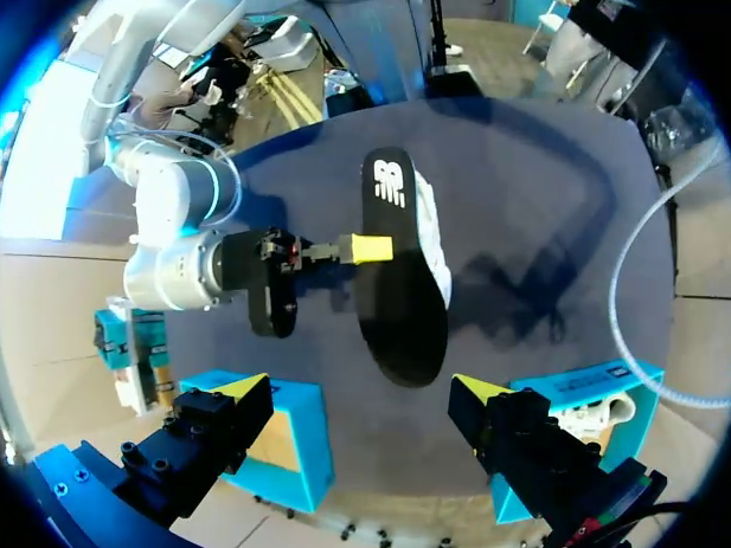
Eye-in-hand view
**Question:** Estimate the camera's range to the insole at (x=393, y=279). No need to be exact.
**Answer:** It's 24 cm away.

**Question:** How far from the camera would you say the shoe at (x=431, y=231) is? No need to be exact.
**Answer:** I'd estimate 34 cm.

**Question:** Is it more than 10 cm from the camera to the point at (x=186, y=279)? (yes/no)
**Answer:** Yes

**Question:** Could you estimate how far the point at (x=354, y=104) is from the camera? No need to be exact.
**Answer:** I'd say 104 cm.

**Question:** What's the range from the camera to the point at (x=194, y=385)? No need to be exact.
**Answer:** Looks like 47 cm.

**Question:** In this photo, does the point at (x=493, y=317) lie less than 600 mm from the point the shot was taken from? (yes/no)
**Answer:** Yes

